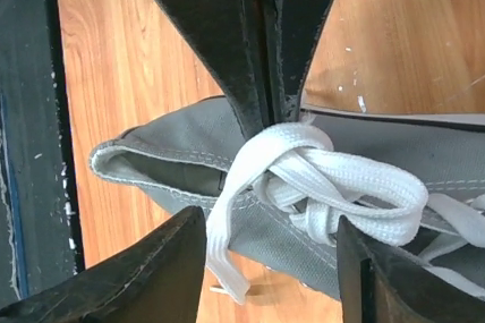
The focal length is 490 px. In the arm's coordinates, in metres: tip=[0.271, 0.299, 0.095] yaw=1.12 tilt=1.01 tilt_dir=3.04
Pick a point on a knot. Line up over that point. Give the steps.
Knot: pixel (313, 178)
Spot straight below the gripper: (288, 218)
Error right in the picture ≈ 0.018 m
Error up in the picture ≈ 0.013 m
Picture right, in the arm's axes = (cos(yaw), sin(yaw)) = (cos(1.12), sin(1.12)) = (0.436, 0.900)
Picture up, in the arm's axes = (-sin(yaw), cos(yaw)) = (-0.900, 0.436)
Move = error right × picture right + error up × picture up = 0.018 × (0.436, 0.900) + 0.013 × (-0.900, 0.436) = (-0.004, 0.022) m
Goal = tip + move = (0.271, 0.299) + (-0.004, 0.022) = (0.267, 0.321) m
Distance to move = √((-0.004)² + 0.022²) = 0.022 m
Already lined up (within 0.02 m)? 0.022 ≥ 0.02, so no
